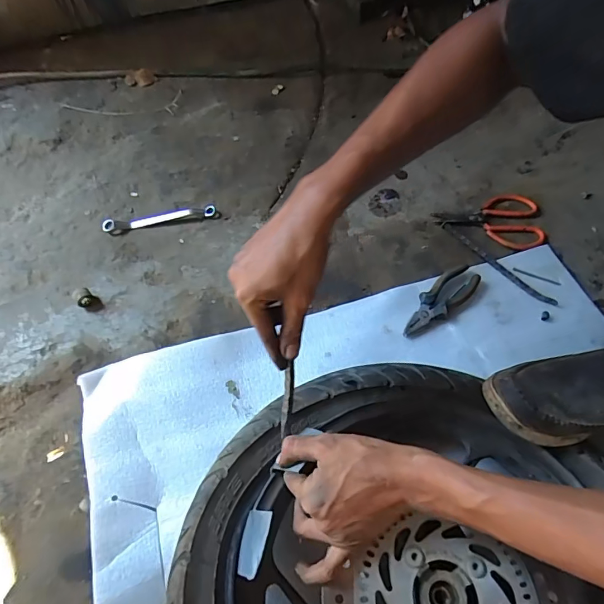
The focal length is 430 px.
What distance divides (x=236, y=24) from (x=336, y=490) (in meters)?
1.12

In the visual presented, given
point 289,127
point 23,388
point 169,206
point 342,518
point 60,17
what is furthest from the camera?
point 60,17

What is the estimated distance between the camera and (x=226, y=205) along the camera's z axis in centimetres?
77.5

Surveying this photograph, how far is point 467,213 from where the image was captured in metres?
0.76

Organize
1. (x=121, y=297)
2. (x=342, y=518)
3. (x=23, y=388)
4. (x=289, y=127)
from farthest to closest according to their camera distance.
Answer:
(x=289, y=127) > (x=121, y=297) > (x=23, y=388) > (x=342, y=518)

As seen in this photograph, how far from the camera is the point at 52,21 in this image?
102.0 centimetres

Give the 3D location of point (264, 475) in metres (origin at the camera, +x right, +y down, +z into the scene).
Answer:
(-0.039, 0.184, 0.459)

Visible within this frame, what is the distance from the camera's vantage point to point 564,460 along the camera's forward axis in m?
0.47

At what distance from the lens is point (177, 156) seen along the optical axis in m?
0.85

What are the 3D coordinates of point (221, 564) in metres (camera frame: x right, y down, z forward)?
(-0.075, 0.243, 0.401)

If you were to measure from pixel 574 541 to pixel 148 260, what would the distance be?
26.05 inches

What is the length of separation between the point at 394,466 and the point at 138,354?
15.41 inches

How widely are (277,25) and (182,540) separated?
1138 mm

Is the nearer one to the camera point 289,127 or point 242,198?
point 242,198

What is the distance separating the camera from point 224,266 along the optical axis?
72.4 centimetres

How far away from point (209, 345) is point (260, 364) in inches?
3.08

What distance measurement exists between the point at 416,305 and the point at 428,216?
0.626ft

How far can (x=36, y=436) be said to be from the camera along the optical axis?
1.948 feet

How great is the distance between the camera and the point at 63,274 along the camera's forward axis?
0.71m

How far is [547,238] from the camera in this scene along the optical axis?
0.73 meters

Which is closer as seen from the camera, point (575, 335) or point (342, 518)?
point (342, 518)

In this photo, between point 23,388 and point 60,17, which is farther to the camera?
point 60,17

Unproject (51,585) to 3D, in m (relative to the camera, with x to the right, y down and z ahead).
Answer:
(-0.287, 0.326, 0.497)
